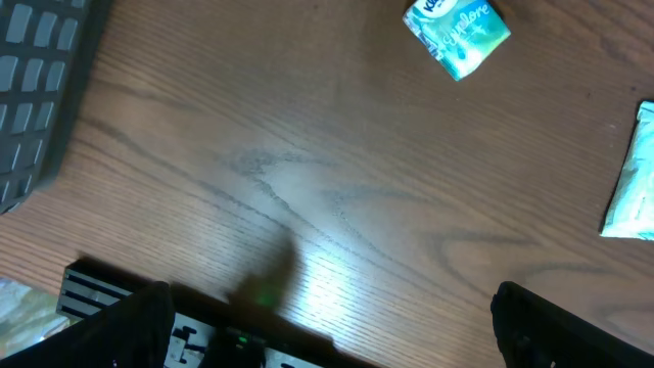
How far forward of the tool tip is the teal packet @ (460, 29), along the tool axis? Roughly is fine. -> About 23 cm along the axis.
